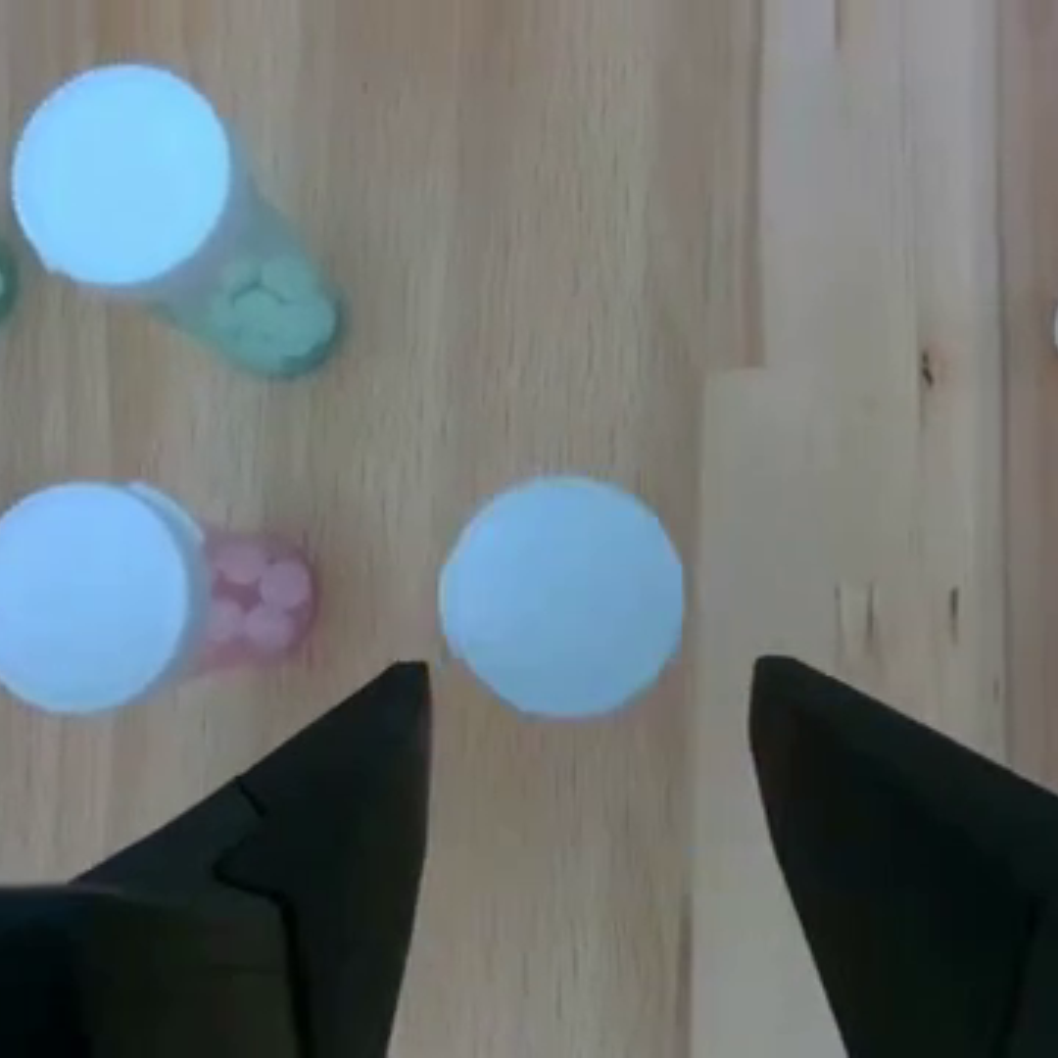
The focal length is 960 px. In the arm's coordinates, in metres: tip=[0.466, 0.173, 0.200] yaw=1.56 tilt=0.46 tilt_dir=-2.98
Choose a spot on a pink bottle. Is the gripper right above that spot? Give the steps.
Pink bottle: at (565, 598)
Where the gripper would land: (591, 704)
Offset right in the picture: about -0.002 m
Offset up in the picture: about 0.012 m
Picture right, in the arm's axes = (cos(yaw), sin(yaw)) = (cos(1.56), sin(1.56)) = (0.011, 1.000)
Picture up, in the arm's axes = (-sin(yaw), cos(yaw)) = (-1.000, 0.011)
Move = offset right * picture right + offset up * picture up = -0.002 * (0.011, 1.000) + 0.012 * (-1.000, 0.011) = (-0.012, -0.002) m
New position = tip + move = (0.466, 0.173) + (-0.012, -0.002) = (0.454, 0.171) m
Distance to move = sqrt((-0.012)^2 + (-0.002)^2) = 0.012 m
Lined up (within 0.02 m)? 0.012 < 0.02, so yes
